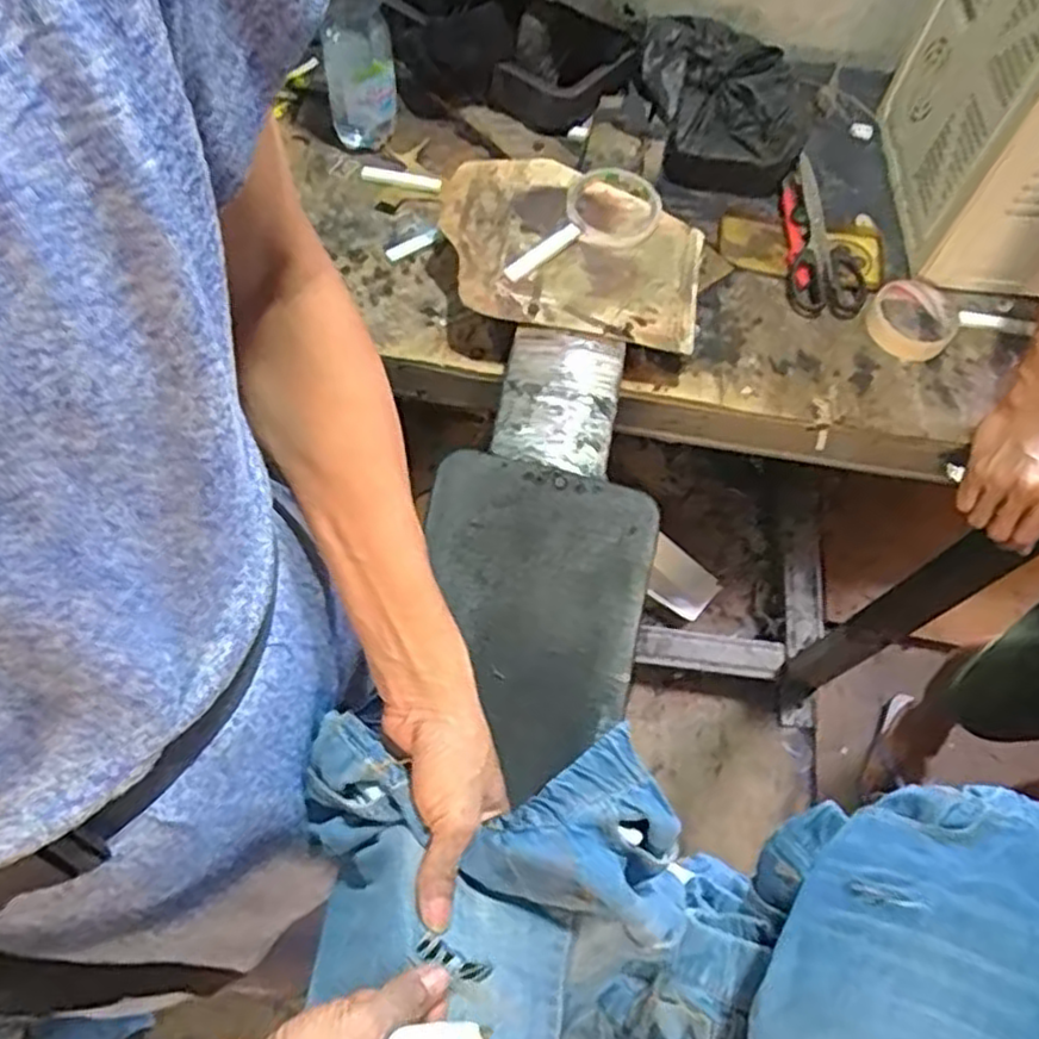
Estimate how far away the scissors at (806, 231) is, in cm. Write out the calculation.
Edge pixels: (785, 179), (852, 319)
True size across the view ~ 15.1 cm
Size in pixels = sqrt((852 - 785)**2 + (319 - 179)**2) = 155 px
Focal length ~ 810 px
Distance = focal length * true size / size in pixels = 810 * 15.1 / 155 = 78.9 cm
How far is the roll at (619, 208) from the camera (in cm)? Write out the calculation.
Edge pixels: (565, 208), (662, 208)
True size across the view ~ 8.7 cm
Size in pixels = 662 - 565 = 97 px
Distance = focal length * true size / size in pixels = 810 * 8.7 / 97 = 72.6 cm
